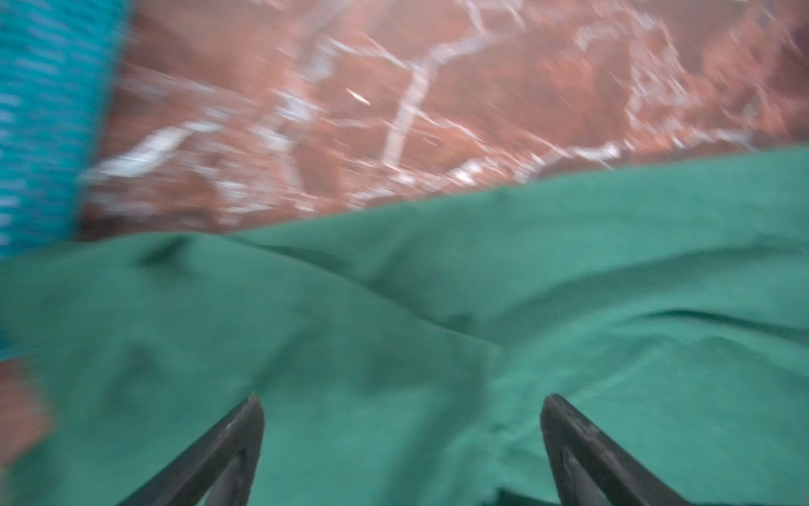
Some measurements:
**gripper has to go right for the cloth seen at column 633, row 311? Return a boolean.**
True

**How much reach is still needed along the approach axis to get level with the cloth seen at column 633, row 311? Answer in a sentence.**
Projected onto the approach axis, the distance from the fingertips to the cloth seen at column 633, row 311 comes to 6.6cm.

